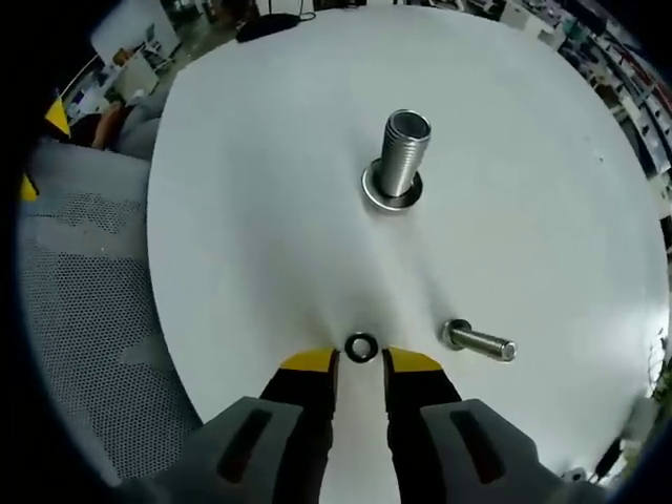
[request] Where in the image can you see a white round tabletop? (Use 'absent' if it's out of view.)
[reply] (263, 188)
